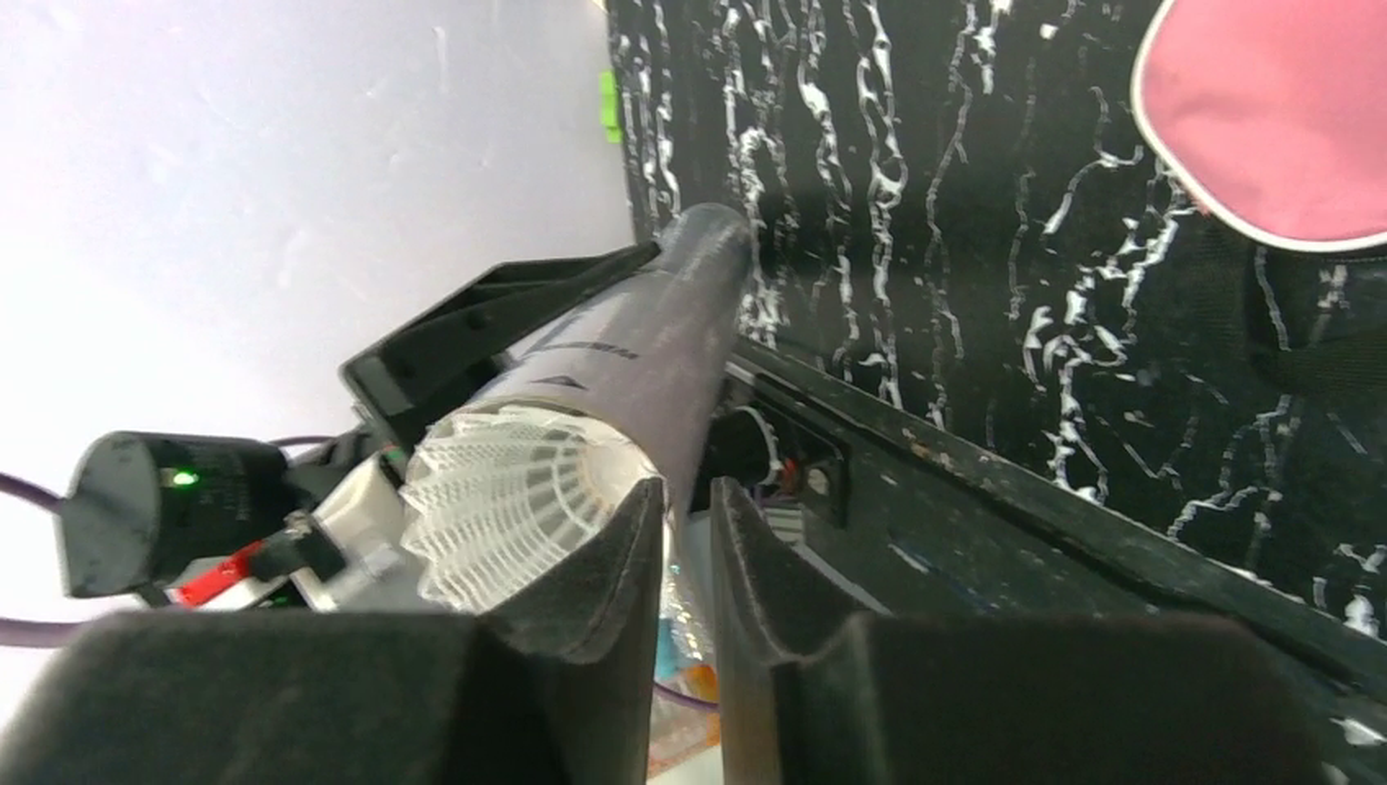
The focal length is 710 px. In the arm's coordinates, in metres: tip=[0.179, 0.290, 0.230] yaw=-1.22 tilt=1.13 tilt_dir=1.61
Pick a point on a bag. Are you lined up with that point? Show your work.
Bag: at (1258, 97)
Spot straight below the gripper: (1283, 297)
Error right in the image: about -0.021 m
Error up in the image: about 0.060 m
Image right, in the arm's axes = (cos(yaw), sin(yaw)) = (cos(-1.22), sin(-1.22)) = (0.344, -0.939)
Image up, in the arm's axes = (-sin(yaw), cos(yaw)) = (0.939, 0.344)
Move = error right * image right + error up * image up = -0.021 * (0.344, -0.939) + 0.060 * (0.939, 0.344) = (0.049, 0.040) m
Goal = tip + move = (0.179, 0.290) + (0.049, 0.040) = (0.228, 0.330) m
Length of the move = sqrt(0.049^2 + 0.040^2) = 0.063 m
Lined up (within 0.02 m)? 0.063 >= 0.02, so no
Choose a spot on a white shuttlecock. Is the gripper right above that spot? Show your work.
White shuttlecock: at (522, 475)
Spot straight below the gripper: (1283, 297)
Error right in the image: about -0.041 m
Error up in the image: about -0.017 m
Image right, in the arm's axes = (cos(yaw), sin(yaw)) = (cos(-1.22), sin(-1.22)) = (0.344, -0.939)
Image up, in the arm's axes = (-sin(yaw), cos(yaw)) = (0.939, 0.344)
Move = error right * image right + error up * image up = -0.041 * (0.344, -0.939) + (-0.017) * (0.939, 0.344) = (-0.030, 0.033) m
Goal = tip + move = (0.179, 0.290) + (-0.030, 0.033) = (0.149, 0.323) m
Length of the move = sqrt((-0.030)^2 + 0.033^2) = 0.045 m
Lined up (within 0.02 m)? 0.045 >= 0.02, so no
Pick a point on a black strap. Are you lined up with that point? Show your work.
Black strap: at (1332, 368)
Spot straight below the gripper: (1283, 297)
Error right in the image: about 0.022 m
Error up in the image: about -0.016 m
Image right, in the arm's axes = (cos(yaw), sin(yaw)) = (cos(-1.22), sin(-1.22)) = (0.344, -0.939)
Image up, in the arm's axes = (-sin(yaw), cos(yaw)) = (0.939, 0.344)
Move = error right * image right + error up * image up = 0.022 * (0.344, -0.939) + (-0.016) * (0.939, 0.344) = (-0.007, -0.026) m
Goal = tip + move = (0.179, 0.290) + (-0.007, -0.026) = (0.172, 0.264) m
Length of the move = sqrt((-0.007)^2 + (-0.026)^2) = 0.027 m
Lined up (within 0.02 m)? 0.027 >= 0.02, so no
